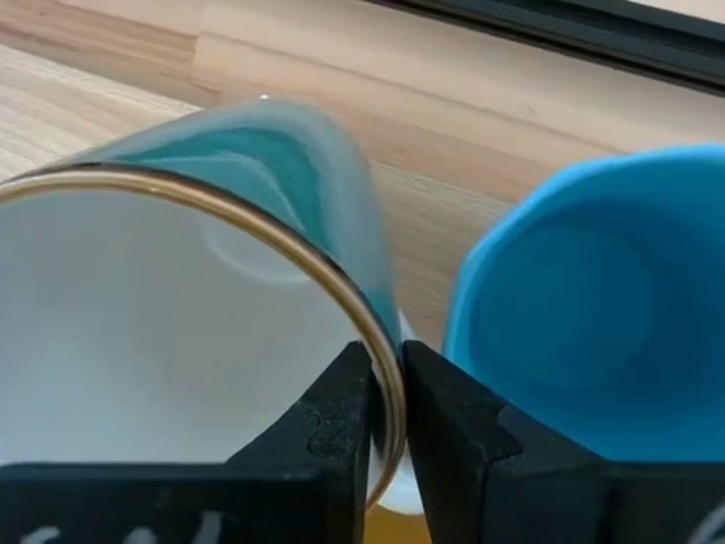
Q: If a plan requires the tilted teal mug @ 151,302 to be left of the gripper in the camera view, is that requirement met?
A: yes
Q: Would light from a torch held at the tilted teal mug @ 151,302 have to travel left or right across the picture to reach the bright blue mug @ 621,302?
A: right
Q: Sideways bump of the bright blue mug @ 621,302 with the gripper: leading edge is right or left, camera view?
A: right
